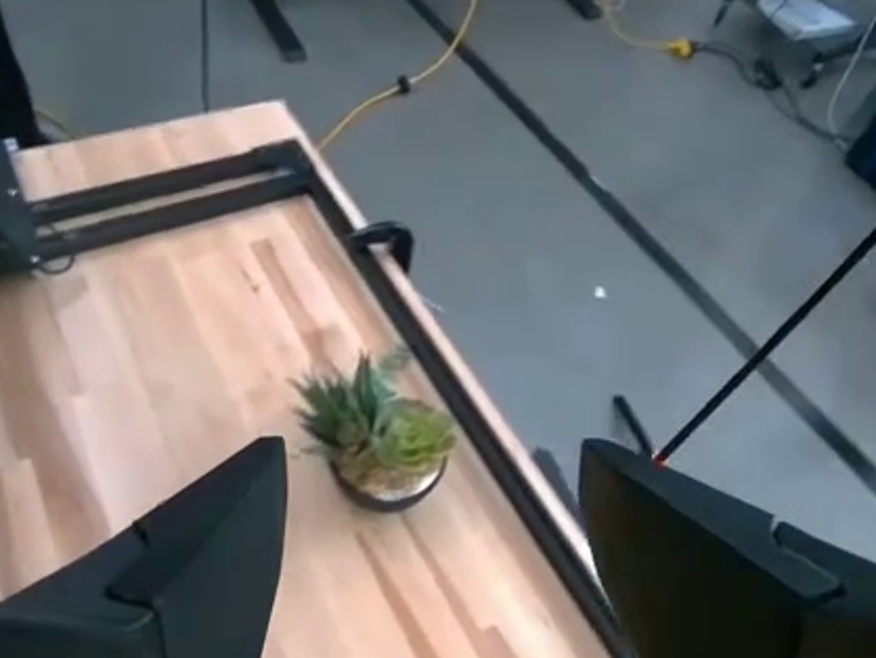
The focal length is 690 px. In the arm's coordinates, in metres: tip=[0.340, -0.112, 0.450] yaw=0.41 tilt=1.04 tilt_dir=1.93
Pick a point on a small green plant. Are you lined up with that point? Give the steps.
Small green plant: at (382, 436)
Spot straight below the gripper: below the picture
Gap right in the picture ≈ 0.020 m
Gap up in the picture ≈ 0.233 m
Picture right, in the arm's axes = (cos(yaw), sin(yaw)) = (cos(0.41), sin(0.41)) = (0.917, 0.399)
Picture up, in the arm's axes = (-sin(yaw), cos(yaw)) = (-0.399, 0.917)
Move = gap right · picture right + gap up · picture up = 0.020 · (0.917, 0.399) + 0.233 · (-0.399, 0.917) = (-0.075, 0.222) m
Target = tip + move = (0.340, -0.112) + (-0.075, 0.222) = (0.265, 0.110) m
Distance to move = √((-0.075)² + 0.222²) = 0.234 m
Lined up (within 0.02 m)? 0.234 ≥ 0.02, so no
